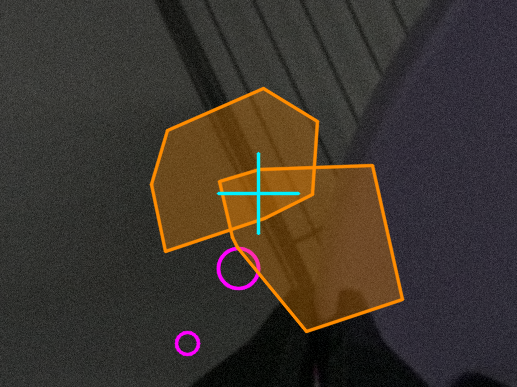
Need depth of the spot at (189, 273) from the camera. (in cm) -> 43.2
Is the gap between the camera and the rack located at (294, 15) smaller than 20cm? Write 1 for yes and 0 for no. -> 0
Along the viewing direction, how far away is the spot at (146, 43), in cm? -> 44.3
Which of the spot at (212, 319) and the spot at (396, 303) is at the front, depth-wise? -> spot at (396, 303)
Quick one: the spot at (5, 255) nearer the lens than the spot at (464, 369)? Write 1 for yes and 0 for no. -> 0
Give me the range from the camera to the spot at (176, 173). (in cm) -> 43.7
